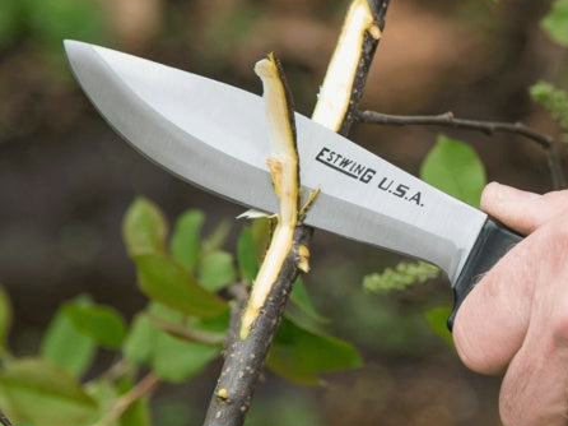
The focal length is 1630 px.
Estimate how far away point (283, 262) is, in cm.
48.9
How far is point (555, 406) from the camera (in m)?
0.499
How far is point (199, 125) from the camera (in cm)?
51.0
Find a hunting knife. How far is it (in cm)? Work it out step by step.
Position in the image: (327, 162)
Opposite edges: (71, 66), (496, 258)
Apparent size = √((496 − 71)² + (258 − 66)²) = 466 px
Physical size ≈ 14.5 cm
Depth = focal length × physical size ÷ apparent size = 1630 × 14.5 ÷ 466 = 50.7 cm
